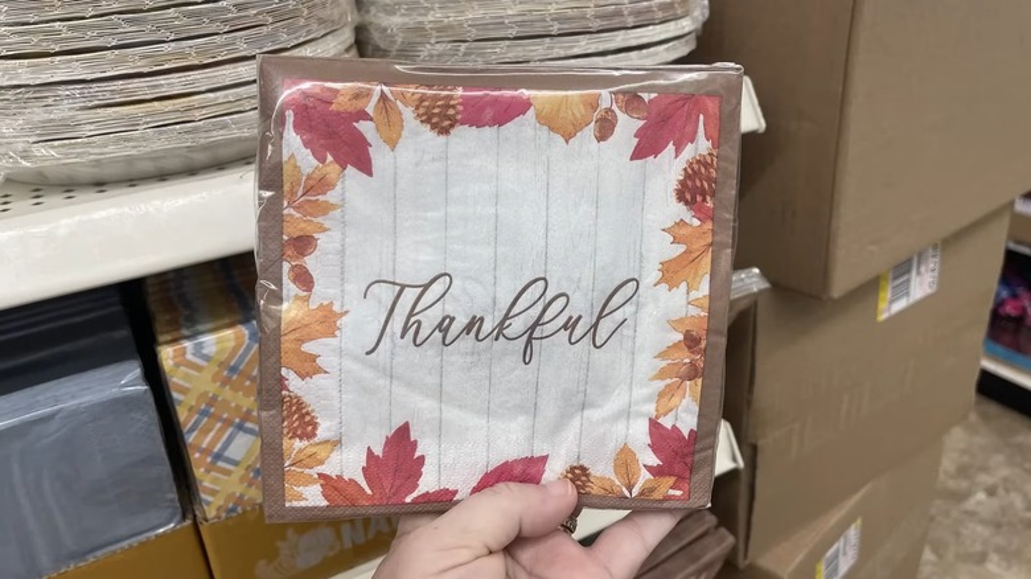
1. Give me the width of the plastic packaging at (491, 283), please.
7.0 inches
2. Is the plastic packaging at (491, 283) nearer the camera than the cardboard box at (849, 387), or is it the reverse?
The plastic packaging
